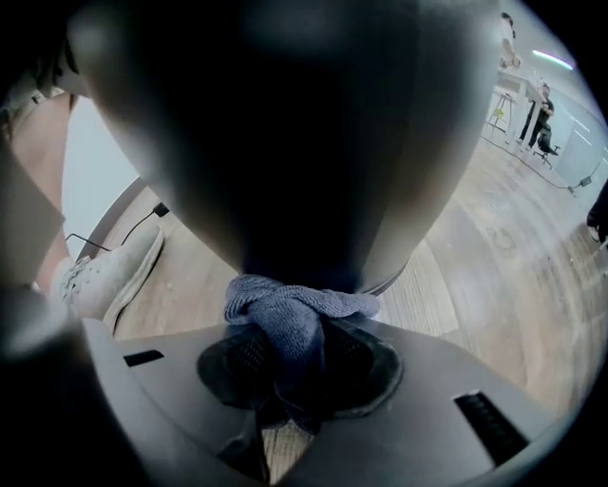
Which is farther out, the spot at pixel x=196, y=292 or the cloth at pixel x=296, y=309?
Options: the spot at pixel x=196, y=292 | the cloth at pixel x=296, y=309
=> the spot at pixel x=196, y=292
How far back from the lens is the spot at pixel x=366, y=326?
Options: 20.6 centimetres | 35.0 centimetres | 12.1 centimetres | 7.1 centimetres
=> 7.1 centimetres
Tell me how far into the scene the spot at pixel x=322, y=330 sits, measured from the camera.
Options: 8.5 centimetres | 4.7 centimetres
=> 8.5 centimetres
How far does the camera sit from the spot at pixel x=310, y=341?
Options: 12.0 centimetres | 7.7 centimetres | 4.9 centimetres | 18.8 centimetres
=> 7.7 centimetres
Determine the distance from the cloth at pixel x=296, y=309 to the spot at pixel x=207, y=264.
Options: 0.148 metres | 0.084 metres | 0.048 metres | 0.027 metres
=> 0.148 metres
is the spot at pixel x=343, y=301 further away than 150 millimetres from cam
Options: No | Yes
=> No
